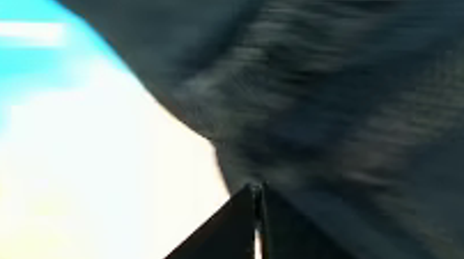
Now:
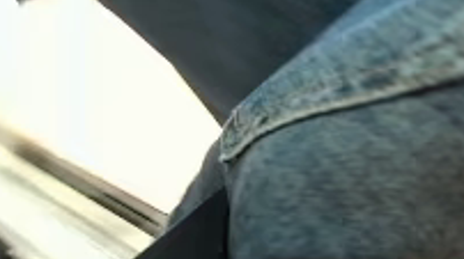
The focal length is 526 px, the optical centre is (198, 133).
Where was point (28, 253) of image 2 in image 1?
out of view
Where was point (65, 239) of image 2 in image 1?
out of view
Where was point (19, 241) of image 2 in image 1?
out of view
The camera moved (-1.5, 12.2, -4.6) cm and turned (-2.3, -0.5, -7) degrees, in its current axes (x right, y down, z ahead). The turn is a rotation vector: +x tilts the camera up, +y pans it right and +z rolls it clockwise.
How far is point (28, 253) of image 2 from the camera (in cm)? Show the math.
In image 1: out of view, so can't triangulate
Estimated depth ≈ 79.6 cm
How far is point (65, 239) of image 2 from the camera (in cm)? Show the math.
In image 1: out of view, so can't triangulate
Estimated depth ≈ 75.5 cm
